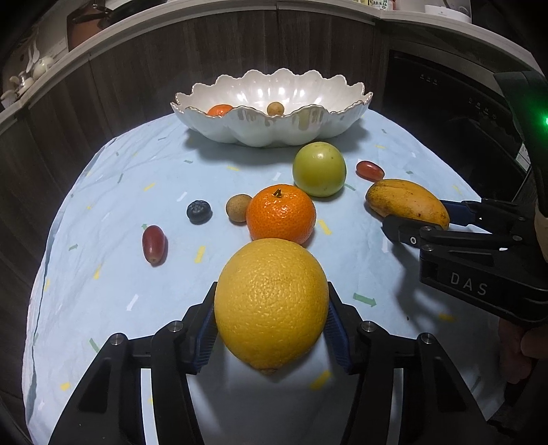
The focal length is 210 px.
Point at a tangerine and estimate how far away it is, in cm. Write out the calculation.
Position in the image: (281, 214)
Opposite edges: (246, 209), (316, 216)
Apparent span = √((316 - 246)² + (216 - 209)²) = 70 px
Actual span ≈ 4.6 cm
Distance = focal length · actual span / apparent span = 210 · 4.6 / 70 = 13.8 cm
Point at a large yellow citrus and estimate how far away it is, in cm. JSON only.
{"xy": [271, 301], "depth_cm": 7.4}
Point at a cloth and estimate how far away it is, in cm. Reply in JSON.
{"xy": [120, 192], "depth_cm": 20.4}
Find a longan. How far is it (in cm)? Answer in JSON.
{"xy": [275, 109], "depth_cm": 27.8}
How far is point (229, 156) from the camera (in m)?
0.24
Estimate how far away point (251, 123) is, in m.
0.18
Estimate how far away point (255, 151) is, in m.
0.24
